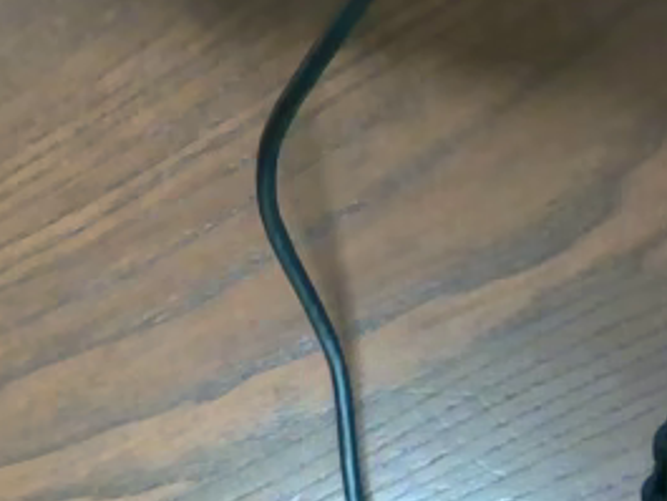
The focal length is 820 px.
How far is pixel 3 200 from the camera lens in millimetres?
238

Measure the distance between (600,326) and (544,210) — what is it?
0.033 metres

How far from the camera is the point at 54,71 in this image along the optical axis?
235mm

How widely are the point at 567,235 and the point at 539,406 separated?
0.148 ft

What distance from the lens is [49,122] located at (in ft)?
0.773

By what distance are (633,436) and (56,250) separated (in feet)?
0.544

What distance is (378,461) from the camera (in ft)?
0.750

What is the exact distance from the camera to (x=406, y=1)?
0.224m

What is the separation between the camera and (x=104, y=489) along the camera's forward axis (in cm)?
23.8

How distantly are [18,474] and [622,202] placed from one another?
0.188 metres

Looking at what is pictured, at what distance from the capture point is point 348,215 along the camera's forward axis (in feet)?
0.746

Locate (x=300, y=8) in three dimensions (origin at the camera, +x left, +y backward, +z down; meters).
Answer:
(0.010, -0.227, -0.067)

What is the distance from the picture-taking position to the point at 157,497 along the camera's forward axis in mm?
236

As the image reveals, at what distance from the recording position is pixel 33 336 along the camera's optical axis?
0.238 metres

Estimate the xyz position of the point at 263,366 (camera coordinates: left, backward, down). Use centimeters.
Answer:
(2.1, -23.1, 3.3)

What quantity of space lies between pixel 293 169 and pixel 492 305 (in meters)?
0.064

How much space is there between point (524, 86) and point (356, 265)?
0.064 m

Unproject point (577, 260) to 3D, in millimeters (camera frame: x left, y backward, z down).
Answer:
(-61, -222, 3)
